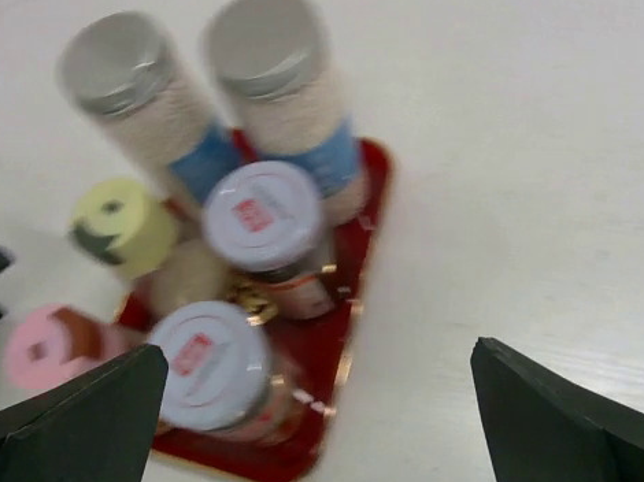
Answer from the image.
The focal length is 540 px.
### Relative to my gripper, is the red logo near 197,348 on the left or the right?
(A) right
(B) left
(B) left

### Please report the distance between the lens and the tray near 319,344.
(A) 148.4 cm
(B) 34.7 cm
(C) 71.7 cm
(B) 34.7 cm

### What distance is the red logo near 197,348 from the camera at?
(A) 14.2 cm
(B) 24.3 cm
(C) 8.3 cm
(B) 24.3 cm

